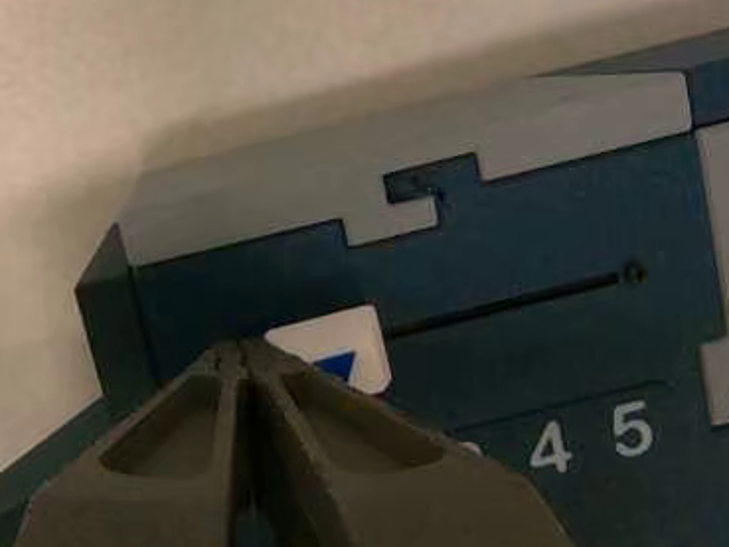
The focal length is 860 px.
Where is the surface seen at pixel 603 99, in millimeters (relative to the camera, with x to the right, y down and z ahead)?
(39, -30, 154)

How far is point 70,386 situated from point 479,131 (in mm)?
140

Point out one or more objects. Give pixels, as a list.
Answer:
- top slider (332, 350)

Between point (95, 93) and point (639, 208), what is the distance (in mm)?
135

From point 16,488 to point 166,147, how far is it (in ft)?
0.336

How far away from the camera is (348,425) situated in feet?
0.344

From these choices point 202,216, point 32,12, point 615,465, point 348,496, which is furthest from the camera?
point 32,12

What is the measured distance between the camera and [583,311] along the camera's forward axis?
160 millimetres

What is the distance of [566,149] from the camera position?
154 millimetres

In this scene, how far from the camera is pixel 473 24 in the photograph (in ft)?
0.767

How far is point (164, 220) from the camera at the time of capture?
142 millimetres

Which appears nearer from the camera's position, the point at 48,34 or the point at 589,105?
the point at 589,105

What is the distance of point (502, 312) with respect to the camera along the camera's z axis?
0.157m

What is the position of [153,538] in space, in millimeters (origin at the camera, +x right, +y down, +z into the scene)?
(-19, 24, 76)

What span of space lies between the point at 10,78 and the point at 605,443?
0.164 m

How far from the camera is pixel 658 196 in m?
0.159

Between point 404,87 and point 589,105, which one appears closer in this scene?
point 589,105

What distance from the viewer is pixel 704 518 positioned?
173 millimetres
